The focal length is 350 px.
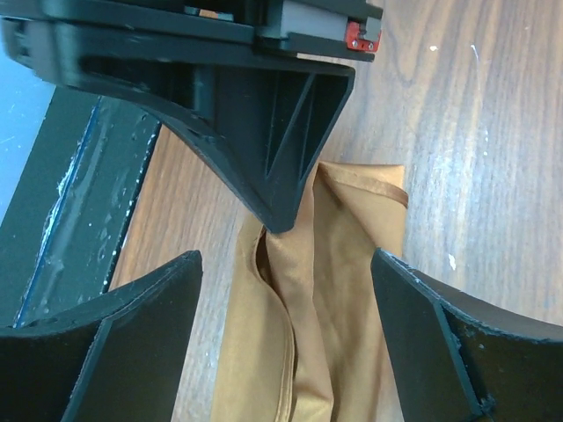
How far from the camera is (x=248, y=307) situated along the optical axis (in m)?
0.205

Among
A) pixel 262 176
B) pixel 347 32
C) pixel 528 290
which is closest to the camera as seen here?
pixel 347 32

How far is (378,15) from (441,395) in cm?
11.2

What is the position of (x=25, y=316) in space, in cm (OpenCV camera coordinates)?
(-19.9, 7.6, 25.8)

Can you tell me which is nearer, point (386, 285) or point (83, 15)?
point (83, 15)

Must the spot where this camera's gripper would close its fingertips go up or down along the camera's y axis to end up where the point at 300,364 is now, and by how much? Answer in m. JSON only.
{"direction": "down", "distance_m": 0.060}

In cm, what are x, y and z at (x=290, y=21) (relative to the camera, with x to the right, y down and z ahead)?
(0.1, -5.2, 9.1)

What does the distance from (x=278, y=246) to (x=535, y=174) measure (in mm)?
167

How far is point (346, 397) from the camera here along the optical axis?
7.75 inches

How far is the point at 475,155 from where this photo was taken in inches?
8.69

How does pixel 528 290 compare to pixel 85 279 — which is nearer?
pixel 528 290

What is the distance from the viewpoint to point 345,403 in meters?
0.196

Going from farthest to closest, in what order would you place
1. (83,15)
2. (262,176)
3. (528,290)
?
1. (528,290)
2. (262,176)
3. (83,15)

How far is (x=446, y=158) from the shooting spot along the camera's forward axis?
224mm

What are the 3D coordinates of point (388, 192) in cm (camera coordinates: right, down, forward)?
(5.9, -1.5, 20.6)

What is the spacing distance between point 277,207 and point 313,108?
4.5cm

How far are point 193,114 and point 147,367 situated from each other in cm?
7.0

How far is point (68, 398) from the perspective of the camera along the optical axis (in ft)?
0.208

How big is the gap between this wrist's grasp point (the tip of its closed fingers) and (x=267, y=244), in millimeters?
27

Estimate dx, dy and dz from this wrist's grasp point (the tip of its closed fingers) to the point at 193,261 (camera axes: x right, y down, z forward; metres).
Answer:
(-0.036, 0.000, -0.012)

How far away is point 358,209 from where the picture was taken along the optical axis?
0.207 metres

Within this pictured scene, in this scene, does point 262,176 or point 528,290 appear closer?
point 262,176

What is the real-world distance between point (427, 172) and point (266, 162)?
131 mm

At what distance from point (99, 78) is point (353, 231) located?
0.168m

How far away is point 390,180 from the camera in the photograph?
0.685ft

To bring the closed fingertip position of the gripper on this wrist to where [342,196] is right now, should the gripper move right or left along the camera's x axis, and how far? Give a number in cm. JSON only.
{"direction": "right", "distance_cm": 3.4}

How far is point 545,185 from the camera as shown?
208mm
